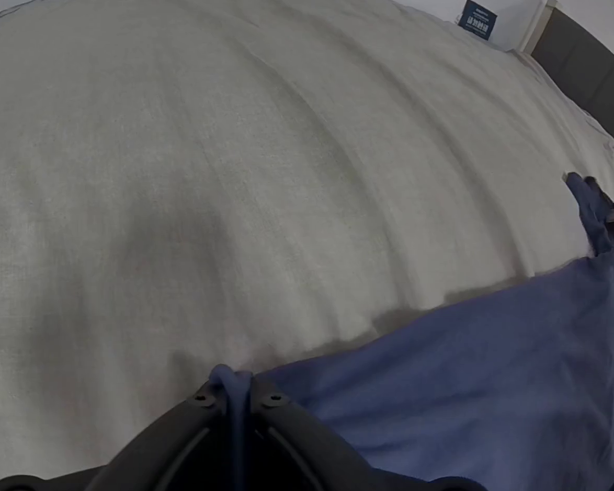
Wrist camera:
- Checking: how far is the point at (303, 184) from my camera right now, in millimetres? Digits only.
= 162
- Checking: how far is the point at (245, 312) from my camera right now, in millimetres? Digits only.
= 119
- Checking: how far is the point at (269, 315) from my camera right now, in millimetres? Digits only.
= 122
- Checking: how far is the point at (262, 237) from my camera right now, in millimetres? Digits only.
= 139
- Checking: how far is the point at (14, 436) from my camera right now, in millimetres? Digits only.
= 61
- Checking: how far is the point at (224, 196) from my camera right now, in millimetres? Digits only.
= 144
